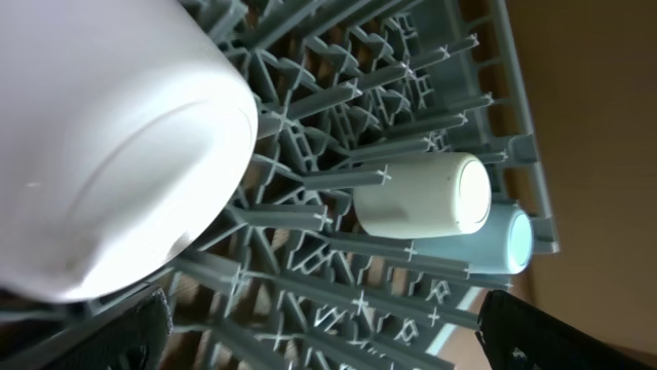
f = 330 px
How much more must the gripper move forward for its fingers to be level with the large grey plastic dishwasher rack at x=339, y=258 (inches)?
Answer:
6.0 in in the pointing direction.
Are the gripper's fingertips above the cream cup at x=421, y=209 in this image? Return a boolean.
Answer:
False.
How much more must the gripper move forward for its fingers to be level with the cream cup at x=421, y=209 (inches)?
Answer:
5.4 in in the pointing direction.
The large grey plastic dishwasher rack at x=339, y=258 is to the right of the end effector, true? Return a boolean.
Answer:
True
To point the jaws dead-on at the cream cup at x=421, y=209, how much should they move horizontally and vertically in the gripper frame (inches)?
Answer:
Shift 2.6 in right and 1.7 in down.
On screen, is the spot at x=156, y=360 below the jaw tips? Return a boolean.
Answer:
True.
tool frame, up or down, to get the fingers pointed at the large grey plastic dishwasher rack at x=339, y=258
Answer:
It's down in the gripper's frame.
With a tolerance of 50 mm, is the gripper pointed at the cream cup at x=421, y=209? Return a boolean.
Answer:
False
